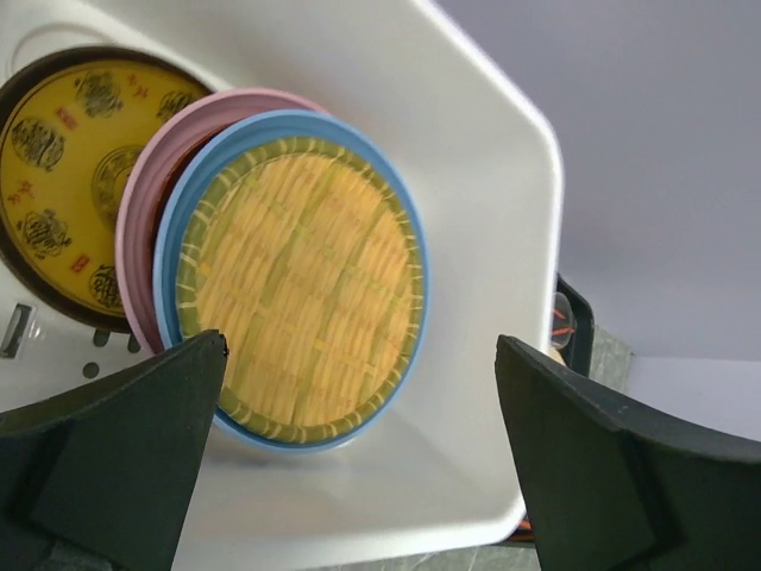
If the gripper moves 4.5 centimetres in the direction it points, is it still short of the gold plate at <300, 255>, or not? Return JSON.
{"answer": true}
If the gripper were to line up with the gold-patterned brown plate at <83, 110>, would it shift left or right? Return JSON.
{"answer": "left"}
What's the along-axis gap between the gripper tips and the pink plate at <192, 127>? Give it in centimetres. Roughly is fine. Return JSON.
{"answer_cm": 13}
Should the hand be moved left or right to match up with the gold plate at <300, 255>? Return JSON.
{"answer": "left"}
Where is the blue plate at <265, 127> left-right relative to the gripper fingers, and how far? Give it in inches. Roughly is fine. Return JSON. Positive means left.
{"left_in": 2}
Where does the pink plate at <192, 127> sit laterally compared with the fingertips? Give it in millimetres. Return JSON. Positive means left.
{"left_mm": 91}
